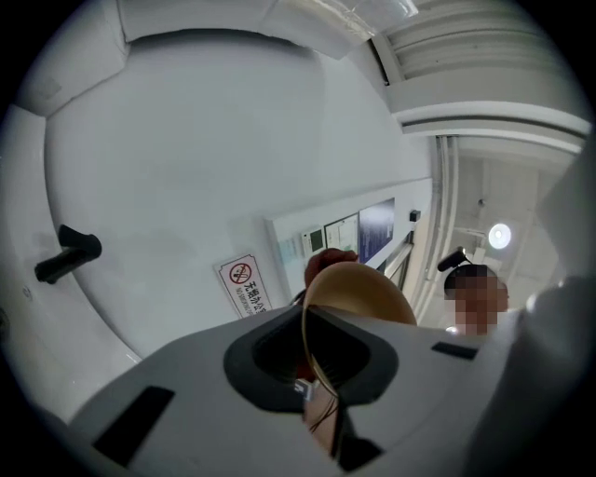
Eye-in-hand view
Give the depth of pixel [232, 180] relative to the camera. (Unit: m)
0.321

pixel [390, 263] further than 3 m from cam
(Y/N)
N

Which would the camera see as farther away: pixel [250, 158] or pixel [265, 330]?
pixel [250, 158]

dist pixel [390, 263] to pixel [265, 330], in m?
2.800

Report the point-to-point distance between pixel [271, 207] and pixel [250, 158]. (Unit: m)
0.146

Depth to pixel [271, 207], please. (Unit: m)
0.401

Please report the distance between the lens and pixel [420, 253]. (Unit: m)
2.960

